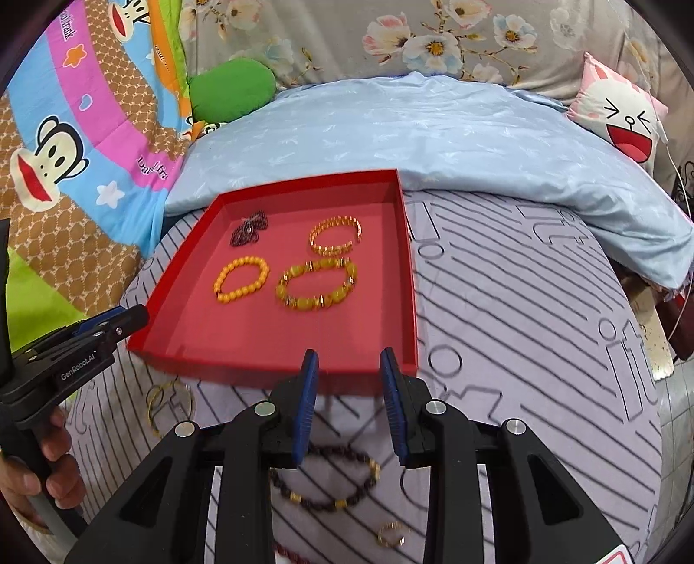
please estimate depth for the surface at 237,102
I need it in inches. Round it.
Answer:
28 in
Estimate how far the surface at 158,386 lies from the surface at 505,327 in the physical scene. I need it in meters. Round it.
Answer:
0.32 m
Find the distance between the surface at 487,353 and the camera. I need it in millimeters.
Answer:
184 mm
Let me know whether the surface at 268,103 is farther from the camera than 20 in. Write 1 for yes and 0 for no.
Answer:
1
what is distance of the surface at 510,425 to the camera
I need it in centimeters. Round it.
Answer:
7 cm
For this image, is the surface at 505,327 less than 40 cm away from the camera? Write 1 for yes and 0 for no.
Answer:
1
